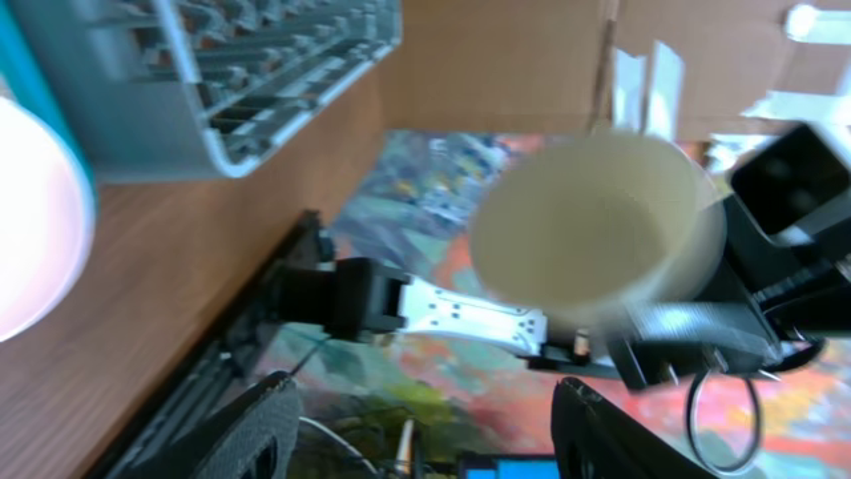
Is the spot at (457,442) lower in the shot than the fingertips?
yes

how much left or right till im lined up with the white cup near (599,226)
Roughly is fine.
7 cm right

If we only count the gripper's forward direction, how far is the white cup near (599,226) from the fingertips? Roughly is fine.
about 9 cm

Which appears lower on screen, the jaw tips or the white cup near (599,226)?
the jaw tips

